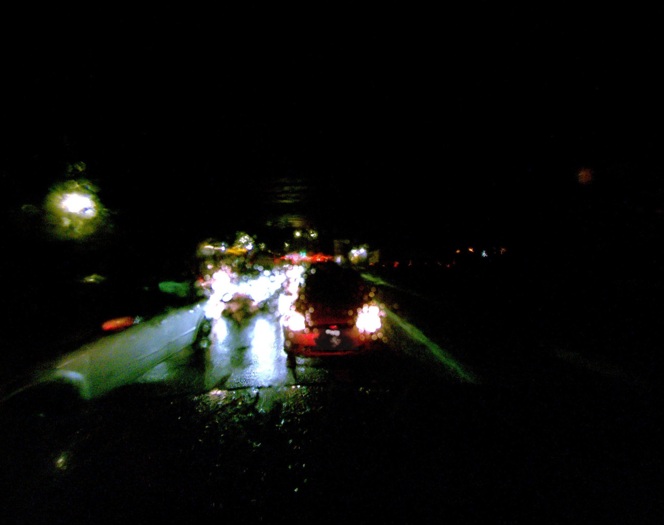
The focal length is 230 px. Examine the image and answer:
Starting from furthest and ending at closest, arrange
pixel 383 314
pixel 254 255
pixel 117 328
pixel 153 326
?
1. pixel 254 255
2. pixel 383 314
3. pixel 153 326
4. pixel 117 328

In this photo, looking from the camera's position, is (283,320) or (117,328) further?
(283,320)

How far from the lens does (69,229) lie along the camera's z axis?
10.6 meters

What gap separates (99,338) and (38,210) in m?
12.3

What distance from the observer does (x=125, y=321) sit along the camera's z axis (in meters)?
2.65

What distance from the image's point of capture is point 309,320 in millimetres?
3672

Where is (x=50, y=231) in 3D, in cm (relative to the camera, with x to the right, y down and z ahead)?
(-1202, -145, 992)

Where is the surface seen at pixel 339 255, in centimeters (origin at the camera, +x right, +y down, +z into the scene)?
(135, -192, 4980)

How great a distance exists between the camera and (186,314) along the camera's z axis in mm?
3883

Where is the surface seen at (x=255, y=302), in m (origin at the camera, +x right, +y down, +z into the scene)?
(-2.77, 1.34, 8.27)

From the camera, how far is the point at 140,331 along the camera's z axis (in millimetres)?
2893

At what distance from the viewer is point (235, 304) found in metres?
8.08

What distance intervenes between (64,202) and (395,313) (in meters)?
14.9

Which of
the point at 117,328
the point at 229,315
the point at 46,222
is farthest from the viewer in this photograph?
the point at 46,222

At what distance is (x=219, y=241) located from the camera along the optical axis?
25420mm

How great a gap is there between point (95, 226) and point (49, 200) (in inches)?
83.9

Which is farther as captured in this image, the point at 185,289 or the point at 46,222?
the point at 46,222

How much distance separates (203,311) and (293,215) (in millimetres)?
13066

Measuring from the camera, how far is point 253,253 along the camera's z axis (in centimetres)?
1716

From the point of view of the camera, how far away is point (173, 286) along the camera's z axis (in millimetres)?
4023

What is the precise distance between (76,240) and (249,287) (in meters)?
9.68

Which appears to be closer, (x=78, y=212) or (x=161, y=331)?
(x=161, y=331)

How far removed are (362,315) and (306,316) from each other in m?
0.90
